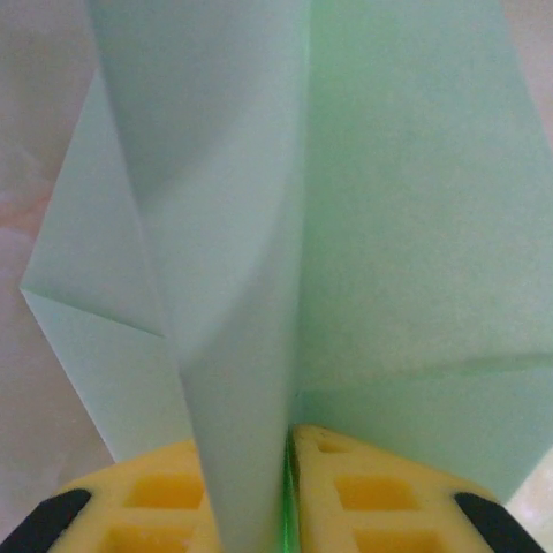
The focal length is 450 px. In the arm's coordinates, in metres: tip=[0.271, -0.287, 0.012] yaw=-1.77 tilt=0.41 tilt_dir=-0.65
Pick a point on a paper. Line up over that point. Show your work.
Paper: pixel (445, 323)
Going straight down, the gripper lands at: (270, 417)
Gap right in the image ≈ 0.037 m
Gap up in the image ≈ 0.020 m
Image right, in the arm's axes = (cos(yaw), sin(yaw)) = (cos(-1.77), sin(-1.77)) = (-0.198, -0.980)
Image up, in the arm's axes = (-sin(yaw), cos(yaw)) = (0.980, -0.198)
Move = gap right × image right + gap up × image up = 0.037 × (-0.198, -0.980) + 0.020 × (0.980, -0.198) = (0.012, -0.040) m
Target = tip + move = (0.271, -0.287) + (0.012, -0.040) = (0.283, -0.327) m
Distance to move = √(0.012² + (-0.040)²) = 0.042 m
Lined up to begin with (within 0.02 m)? 0.042 ≥ 0.02, so no
